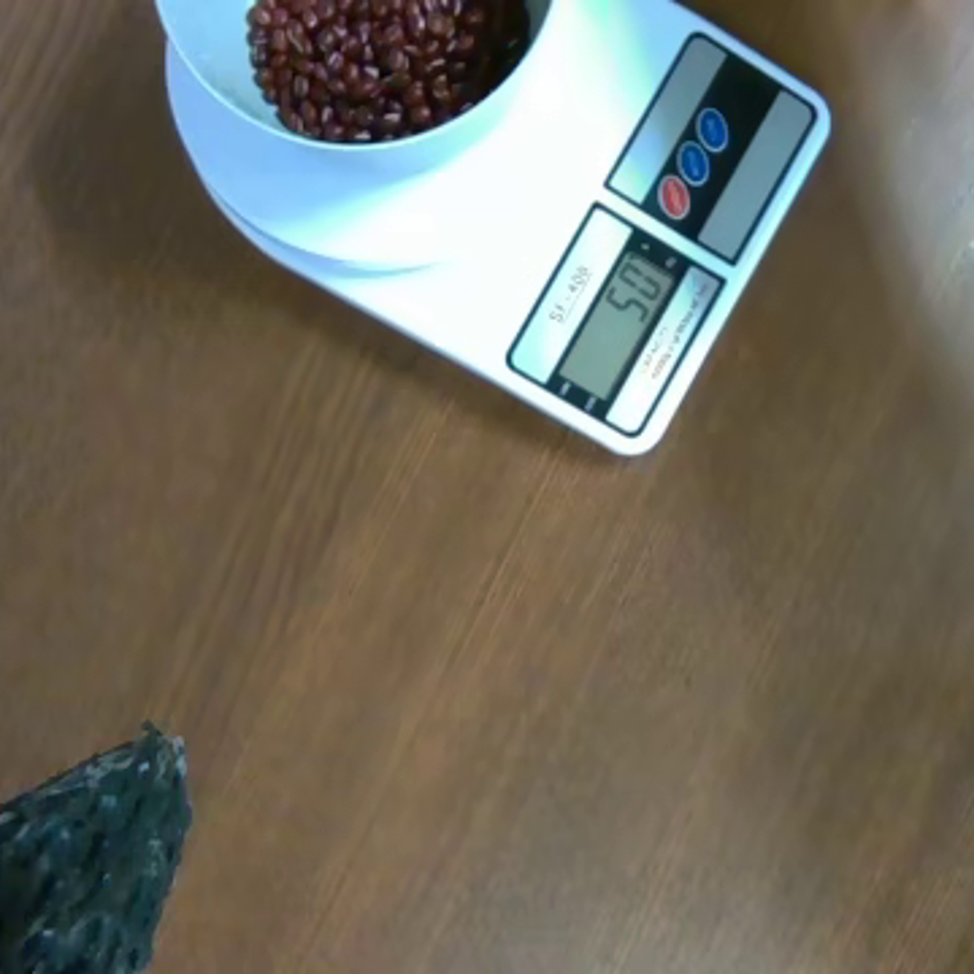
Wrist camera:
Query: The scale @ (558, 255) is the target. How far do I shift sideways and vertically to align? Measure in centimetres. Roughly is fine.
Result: 2 cm left and 1 cm up.
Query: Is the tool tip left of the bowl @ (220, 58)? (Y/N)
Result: N.
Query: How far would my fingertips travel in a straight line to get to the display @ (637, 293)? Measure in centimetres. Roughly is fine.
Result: 25 cm.
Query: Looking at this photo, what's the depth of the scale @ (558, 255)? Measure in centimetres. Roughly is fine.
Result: 31 cm.
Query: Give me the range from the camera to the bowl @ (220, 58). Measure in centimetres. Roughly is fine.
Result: 27 cm.
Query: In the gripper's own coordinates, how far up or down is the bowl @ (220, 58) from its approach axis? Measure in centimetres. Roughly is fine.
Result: 7 cm up.
